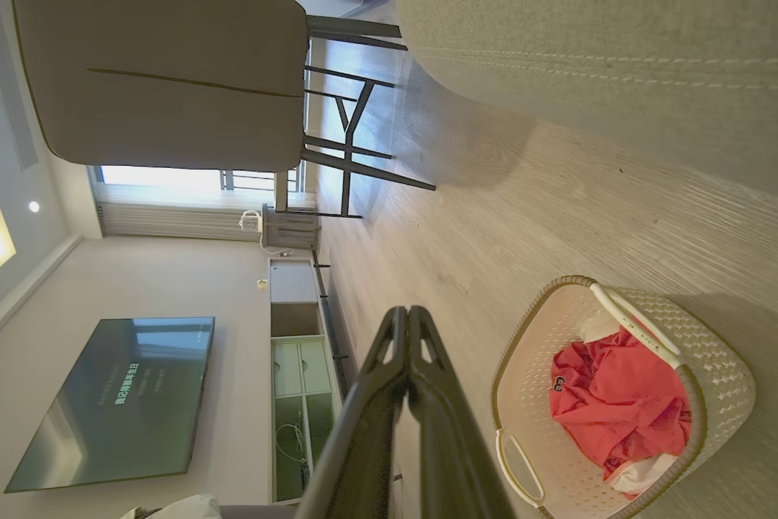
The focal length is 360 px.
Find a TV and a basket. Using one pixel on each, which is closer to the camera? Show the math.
TV: pixel (119, 424), depth ≈ 176.9 cm
Basket: pixel (554, 476), depth ≈ 49.1 cm
Comparison: 49.1 < 176.9
Closer to the camera: basket
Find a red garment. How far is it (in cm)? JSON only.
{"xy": [618, 395], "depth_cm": 43.4}
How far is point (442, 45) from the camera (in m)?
0.336
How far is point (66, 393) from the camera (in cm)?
185.9
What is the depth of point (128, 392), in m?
1.922
